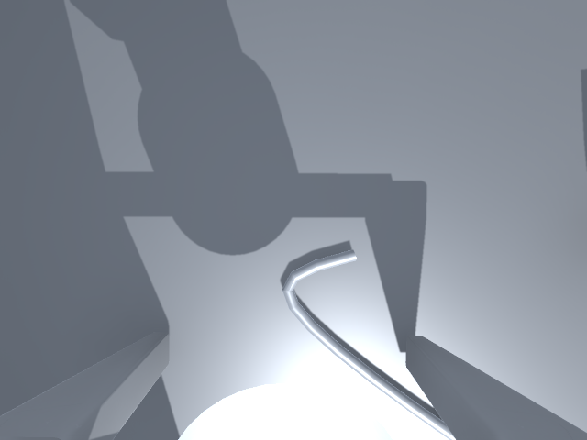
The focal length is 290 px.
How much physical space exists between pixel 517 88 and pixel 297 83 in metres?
0.103

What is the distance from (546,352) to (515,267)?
0.146ft

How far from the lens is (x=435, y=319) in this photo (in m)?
0.139

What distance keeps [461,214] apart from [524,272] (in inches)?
1.62

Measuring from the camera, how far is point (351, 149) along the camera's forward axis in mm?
136

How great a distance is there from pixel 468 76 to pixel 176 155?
14.0 cm

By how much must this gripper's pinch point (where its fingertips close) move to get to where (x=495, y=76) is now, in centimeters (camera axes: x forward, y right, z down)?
(0.2, 9.7, -12.6)

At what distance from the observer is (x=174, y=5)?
0.132 m

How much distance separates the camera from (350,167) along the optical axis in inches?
5.36

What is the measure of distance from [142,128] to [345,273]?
4.52 inches

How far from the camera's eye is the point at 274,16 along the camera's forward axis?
0.437 ft

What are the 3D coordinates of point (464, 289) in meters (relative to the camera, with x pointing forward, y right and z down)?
(0.139, 0.081, 0.033)

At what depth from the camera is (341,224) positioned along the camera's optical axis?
137 mm

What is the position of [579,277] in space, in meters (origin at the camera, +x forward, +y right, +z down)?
(0.140, 0.137, 0.027)

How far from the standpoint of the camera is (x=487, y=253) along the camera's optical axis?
13.9 cm

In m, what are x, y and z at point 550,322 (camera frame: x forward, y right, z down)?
(0.141, 0.124, 0.049)

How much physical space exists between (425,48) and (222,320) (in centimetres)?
15.8

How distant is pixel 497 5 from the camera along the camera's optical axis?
0.135 m

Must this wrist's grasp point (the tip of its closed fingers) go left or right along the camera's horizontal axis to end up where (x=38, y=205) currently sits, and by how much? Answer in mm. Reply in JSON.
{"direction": "left", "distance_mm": 114}

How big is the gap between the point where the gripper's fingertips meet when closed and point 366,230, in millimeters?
66

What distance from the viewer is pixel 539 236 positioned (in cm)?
13.9
